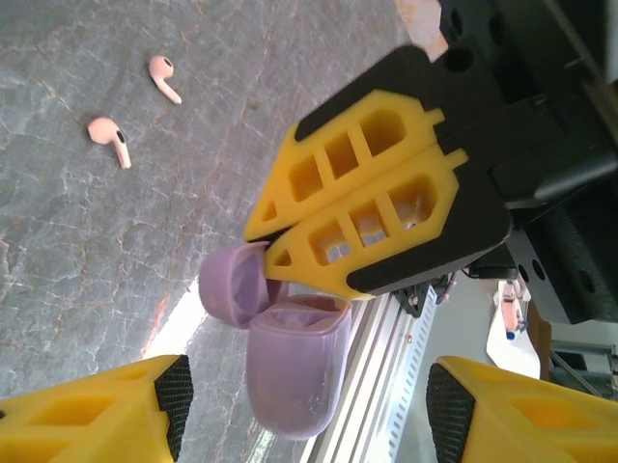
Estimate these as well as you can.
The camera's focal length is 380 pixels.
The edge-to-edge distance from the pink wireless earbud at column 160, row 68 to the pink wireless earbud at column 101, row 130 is 1.9 inches.
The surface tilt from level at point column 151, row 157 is 0°.
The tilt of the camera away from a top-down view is 48°.
